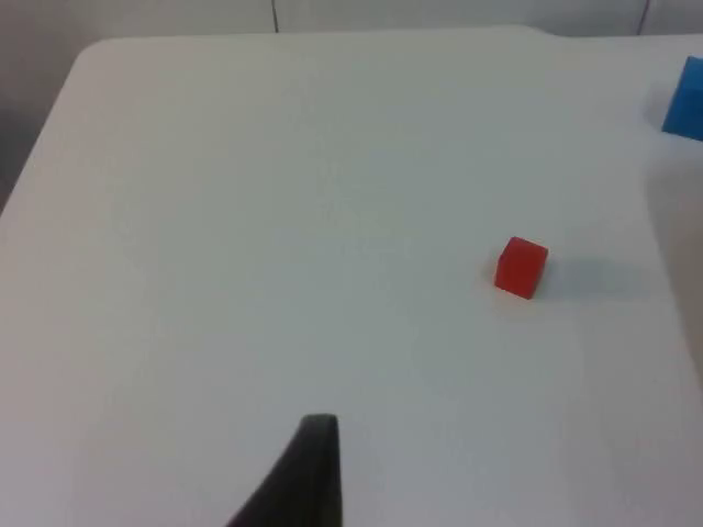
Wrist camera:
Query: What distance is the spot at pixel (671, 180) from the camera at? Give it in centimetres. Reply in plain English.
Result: From the viewpoint of this photo, the spot at pixel (671, 180) is 57.5 cm away.
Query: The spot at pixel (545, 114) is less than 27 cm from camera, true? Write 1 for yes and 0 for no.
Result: 0
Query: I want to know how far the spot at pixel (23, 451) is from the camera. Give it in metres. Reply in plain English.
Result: Seen from the camera, the spot at pixel (23, 451) lies at a depth of 0.434 m.
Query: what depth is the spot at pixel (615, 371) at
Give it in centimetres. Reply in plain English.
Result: From where the picture was taken, the spot at pixel (615, 371) is about 45.7 cm away.
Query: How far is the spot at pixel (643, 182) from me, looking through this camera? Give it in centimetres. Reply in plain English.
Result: The spot at pixel (643, 182) sits 57.4 cm from the camera.
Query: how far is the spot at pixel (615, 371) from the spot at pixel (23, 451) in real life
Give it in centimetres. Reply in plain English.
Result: A straight line from the spot at pixel (23, 451) to the spot at pixel (615, 371) would be 39.1 cm long.
